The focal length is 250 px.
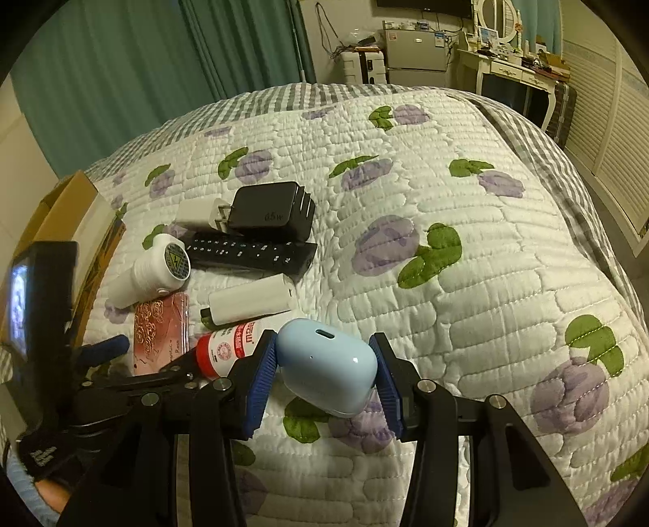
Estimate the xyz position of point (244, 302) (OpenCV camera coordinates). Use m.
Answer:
(-0.048, 0.019, 0.146)

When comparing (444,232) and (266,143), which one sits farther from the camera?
(266,143)

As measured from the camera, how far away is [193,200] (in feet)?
0.684

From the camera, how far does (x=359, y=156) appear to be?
23.4 cm

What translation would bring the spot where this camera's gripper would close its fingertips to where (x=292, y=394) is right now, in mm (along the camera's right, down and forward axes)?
(-22, 42, 16)

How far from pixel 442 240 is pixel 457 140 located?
0.495 ft

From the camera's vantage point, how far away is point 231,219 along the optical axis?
0.663ft

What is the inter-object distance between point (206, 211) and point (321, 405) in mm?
181

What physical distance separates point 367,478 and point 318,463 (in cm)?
2.9

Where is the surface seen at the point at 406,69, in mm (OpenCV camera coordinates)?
(533, -1311, 1158)

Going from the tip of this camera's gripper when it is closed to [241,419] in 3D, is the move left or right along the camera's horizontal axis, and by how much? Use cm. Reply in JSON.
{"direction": "left", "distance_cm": 2.5}

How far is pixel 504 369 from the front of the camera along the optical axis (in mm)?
93

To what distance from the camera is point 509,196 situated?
14.4 cm

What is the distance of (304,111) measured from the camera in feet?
0.938

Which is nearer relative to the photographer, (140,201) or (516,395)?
(516,395)

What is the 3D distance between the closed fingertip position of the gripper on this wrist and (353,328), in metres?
0.023

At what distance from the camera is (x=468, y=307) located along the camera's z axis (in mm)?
114

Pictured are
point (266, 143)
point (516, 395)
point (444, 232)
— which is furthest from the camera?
point (266, 143)

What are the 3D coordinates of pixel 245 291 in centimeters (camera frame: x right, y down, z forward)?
(-4.8, 1.2, 14.7)

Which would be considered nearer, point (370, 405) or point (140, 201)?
point (370, 405)

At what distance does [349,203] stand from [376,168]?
0.045 metres

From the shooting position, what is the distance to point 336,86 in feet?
1.177

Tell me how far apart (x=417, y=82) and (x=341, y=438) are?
6.080 feet

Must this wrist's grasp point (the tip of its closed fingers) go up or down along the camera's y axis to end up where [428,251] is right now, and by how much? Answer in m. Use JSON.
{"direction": "up", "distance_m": 0.049}

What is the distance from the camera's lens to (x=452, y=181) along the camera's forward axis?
166 mm

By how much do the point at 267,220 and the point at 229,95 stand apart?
228.8 cm

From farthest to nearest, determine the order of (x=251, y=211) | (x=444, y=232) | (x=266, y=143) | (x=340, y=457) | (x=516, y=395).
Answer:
(x=266, y=143) → (x=251, y=211) → (x=444, y=232) → (x=340, y=457) → (x=516, y=395)
